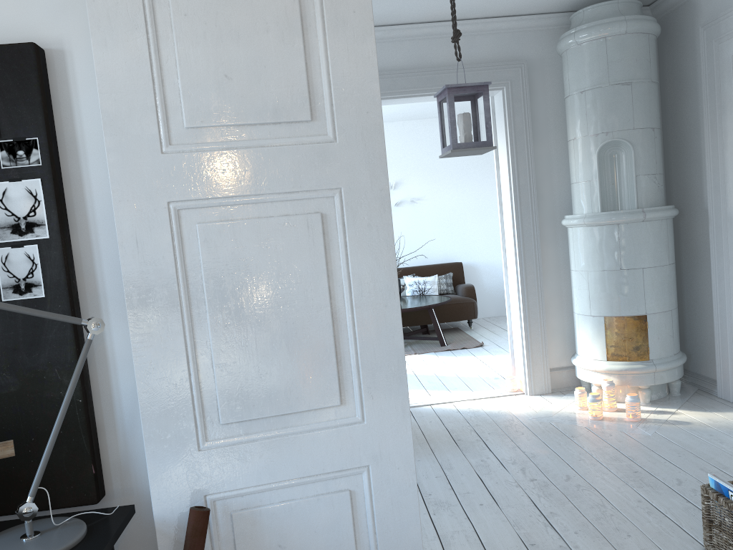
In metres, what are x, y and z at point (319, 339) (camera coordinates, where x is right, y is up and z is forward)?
(-0.12, -0.13, 1.60)

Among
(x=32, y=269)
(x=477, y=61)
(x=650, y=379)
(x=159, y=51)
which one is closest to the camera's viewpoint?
(x=159, y=51)

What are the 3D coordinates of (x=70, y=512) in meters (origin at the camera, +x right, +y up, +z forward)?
(-0.73, -0.56, 1.56)

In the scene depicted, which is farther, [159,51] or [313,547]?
[313,547]

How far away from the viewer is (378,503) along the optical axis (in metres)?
1.66

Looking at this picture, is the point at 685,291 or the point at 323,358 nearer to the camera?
the point at 323,358

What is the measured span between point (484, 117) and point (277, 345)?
1935 mm

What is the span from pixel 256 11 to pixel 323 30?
16cm

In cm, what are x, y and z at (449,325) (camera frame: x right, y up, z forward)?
(112, -53, 862)

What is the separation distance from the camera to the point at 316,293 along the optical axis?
1.59m

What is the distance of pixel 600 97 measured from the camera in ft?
14.0

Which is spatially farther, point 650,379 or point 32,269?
point 650,379

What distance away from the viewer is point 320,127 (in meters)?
1.57

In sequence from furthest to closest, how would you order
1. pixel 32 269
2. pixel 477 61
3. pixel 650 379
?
pixel 477 61
pixel 650 379
pixel 32 269

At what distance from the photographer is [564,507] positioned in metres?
2.97

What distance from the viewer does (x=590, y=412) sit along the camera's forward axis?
416 centimetres

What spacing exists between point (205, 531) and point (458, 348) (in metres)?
5.61

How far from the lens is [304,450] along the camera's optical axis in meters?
1.61

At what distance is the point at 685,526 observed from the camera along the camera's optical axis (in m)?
2.70

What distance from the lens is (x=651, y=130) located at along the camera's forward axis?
4.27 metres

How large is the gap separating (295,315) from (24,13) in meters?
1.01

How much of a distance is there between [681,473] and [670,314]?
143cm

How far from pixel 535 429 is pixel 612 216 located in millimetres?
1497
